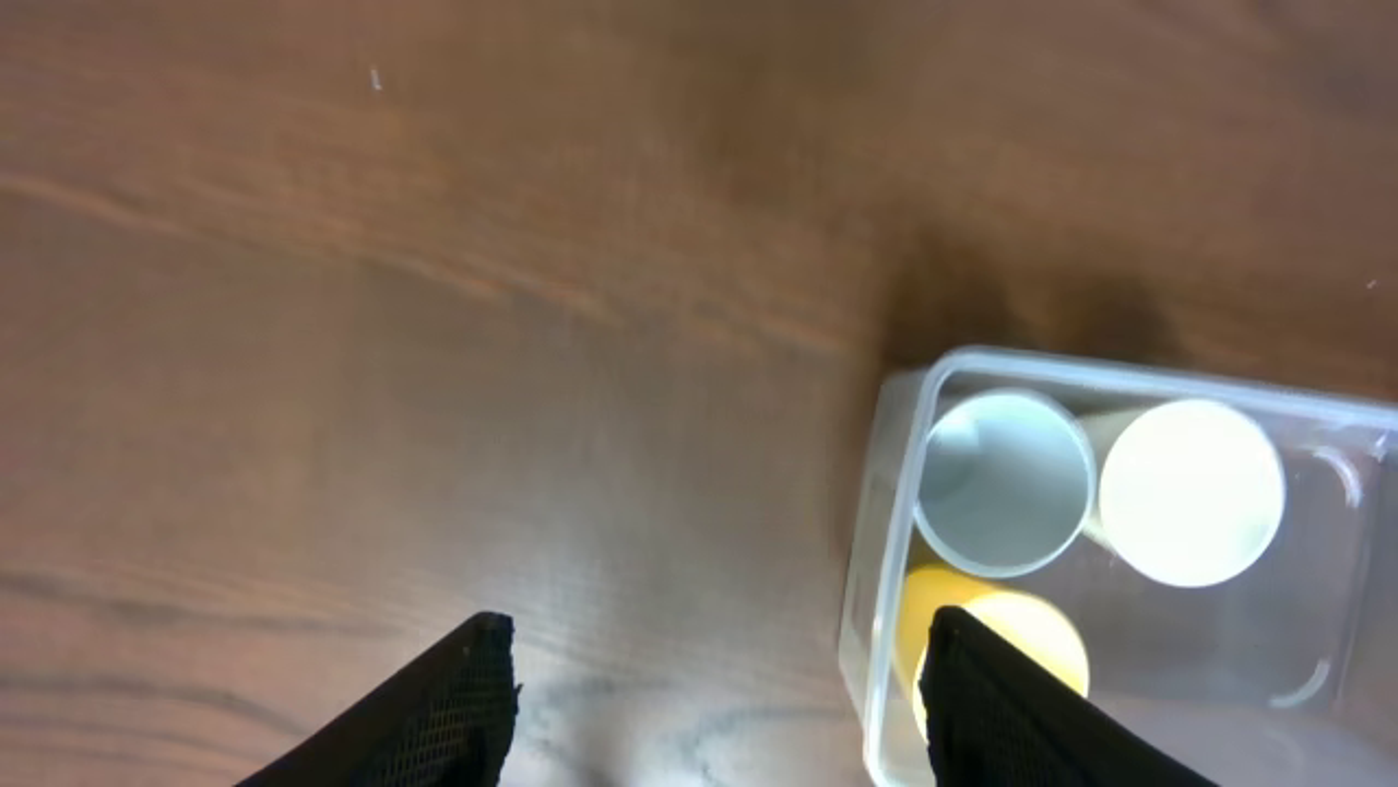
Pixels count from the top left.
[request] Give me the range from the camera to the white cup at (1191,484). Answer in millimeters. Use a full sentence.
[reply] Seen from the camera, the white cup at (1191,484) lies at a depth of 299 millimeters.
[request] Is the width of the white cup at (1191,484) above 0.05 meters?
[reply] yes
